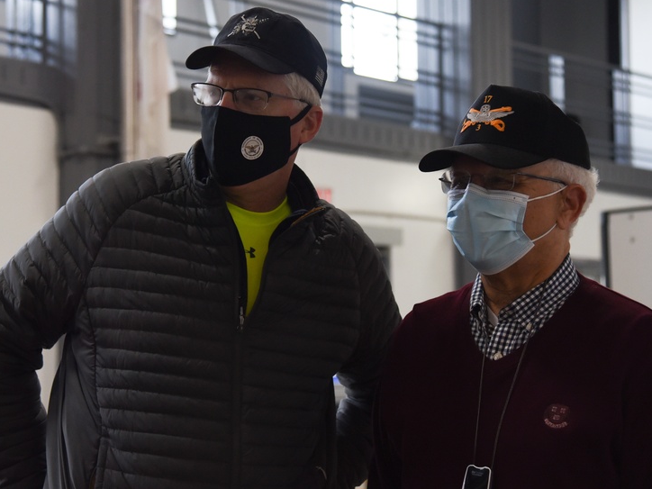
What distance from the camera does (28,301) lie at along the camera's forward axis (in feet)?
6.01

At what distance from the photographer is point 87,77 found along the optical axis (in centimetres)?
643

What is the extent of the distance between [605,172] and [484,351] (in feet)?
28.6

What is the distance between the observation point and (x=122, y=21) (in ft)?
20.3

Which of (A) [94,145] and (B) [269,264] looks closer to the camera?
(B) [269,264]

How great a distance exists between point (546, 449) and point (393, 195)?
22.4 feet

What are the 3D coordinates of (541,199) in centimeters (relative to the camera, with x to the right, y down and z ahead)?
(36, -7, 178)

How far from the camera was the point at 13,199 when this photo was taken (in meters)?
6.12

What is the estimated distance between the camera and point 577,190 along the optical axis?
179cm

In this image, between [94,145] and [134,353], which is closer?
[134,353]

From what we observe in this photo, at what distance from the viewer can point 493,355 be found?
5.70 ft

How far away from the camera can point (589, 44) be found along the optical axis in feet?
41.8

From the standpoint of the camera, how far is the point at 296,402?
1881 mm

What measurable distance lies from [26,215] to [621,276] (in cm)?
331

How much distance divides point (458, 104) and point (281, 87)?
7152 mm

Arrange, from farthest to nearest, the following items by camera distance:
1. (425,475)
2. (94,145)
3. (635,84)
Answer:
(635,84)
(94,145)
(425,475)

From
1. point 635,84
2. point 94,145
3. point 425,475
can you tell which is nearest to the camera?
point 425,475

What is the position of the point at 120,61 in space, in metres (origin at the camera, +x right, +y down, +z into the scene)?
(-1.25, -1.11, 6.58)

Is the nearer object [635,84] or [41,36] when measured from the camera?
[41,36]

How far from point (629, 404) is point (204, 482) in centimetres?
69

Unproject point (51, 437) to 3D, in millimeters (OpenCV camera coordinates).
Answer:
(-472, 332, 1861)

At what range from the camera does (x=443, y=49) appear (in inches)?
355

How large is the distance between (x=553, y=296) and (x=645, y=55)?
10759 mm
